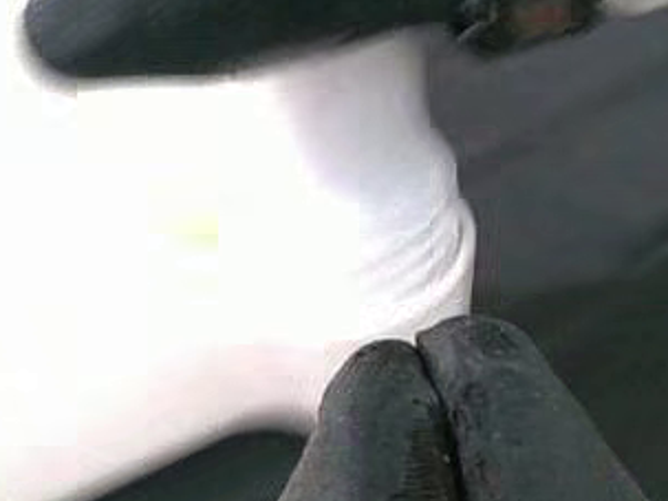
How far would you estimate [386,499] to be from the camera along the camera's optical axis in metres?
0.066

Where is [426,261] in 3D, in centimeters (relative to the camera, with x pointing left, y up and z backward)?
(-1.8, -0.2, -17.4)

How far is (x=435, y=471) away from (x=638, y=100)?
0.262 metres

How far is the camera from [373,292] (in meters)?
0.173

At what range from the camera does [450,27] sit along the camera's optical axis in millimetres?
130

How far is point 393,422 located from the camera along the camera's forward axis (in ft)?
0.247

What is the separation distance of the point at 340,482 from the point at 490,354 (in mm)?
22

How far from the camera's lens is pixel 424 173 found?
6.74 inches

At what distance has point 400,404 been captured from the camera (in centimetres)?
7.8

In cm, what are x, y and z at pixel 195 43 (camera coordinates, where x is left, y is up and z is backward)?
(1.8, 2.6, -11.5)

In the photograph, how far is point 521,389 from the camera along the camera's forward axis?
78 millimetres

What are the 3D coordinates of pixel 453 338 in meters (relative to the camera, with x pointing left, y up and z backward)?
(-0.012, -0.009, -0.089)

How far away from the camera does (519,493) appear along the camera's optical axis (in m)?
0.066

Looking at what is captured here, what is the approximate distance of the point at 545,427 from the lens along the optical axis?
73mm

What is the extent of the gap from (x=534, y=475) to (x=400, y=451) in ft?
0.035
